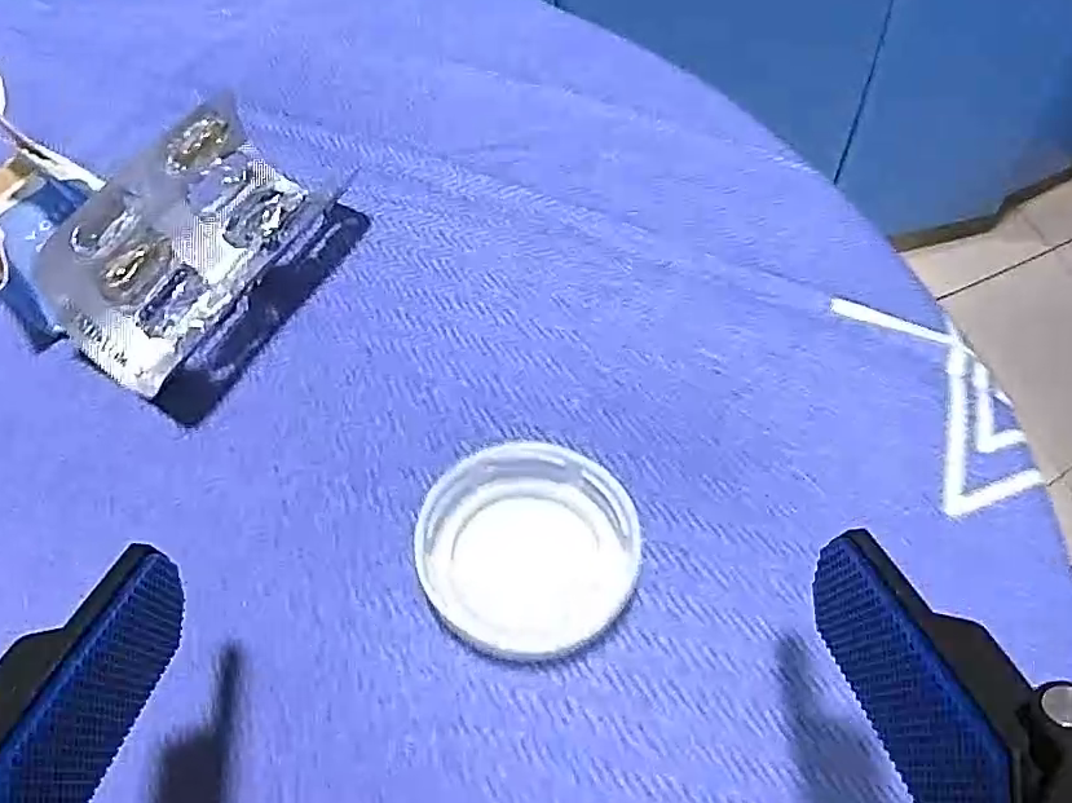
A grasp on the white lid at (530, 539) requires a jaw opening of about four centimetres.
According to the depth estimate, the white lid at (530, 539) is fourteen centimetres from the camera.
